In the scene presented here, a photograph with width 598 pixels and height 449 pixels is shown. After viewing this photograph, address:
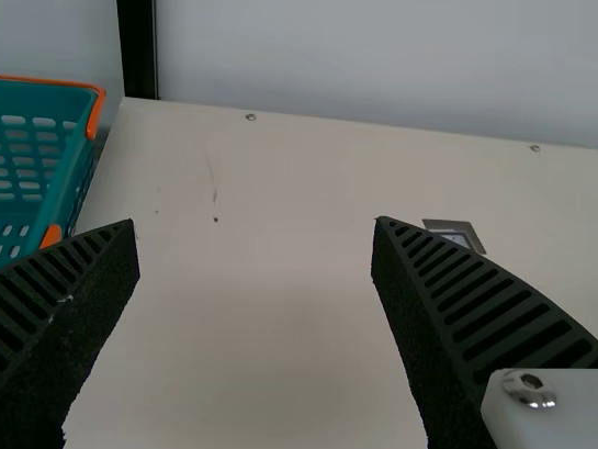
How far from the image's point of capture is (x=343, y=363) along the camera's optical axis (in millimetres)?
347

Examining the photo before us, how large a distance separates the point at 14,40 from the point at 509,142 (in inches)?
28.68

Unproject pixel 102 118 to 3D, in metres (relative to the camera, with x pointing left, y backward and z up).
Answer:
(0.275, -0.590, 0.149)

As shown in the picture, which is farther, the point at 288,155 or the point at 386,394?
the point at 288,155

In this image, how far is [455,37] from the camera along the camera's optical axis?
0.62 meters

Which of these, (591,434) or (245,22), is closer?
(591,434)

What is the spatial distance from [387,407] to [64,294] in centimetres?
29.0

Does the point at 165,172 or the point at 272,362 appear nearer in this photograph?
the point at 272,362

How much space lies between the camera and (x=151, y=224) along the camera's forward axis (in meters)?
0.42

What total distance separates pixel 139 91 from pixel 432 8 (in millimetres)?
422

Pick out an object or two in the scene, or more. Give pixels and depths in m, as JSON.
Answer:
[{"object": "teal basket", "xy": [65, 183], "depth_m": 0.336}]

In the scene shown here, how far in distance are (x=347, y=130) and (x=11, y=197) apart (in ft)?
1.53

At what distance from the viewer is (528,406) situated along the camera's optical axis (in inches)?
2.56

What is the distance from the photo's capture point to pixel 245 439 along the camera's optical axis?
28.9cm

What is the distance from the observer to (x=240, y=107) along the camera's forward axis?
664 millimetres

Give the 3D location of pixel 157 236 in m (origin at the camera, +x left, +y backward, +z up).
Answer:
(0.136, -0.406, -0.012)

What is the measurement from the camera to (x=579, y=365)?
0.254ft

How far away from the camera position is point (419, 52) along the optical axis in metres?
0.64
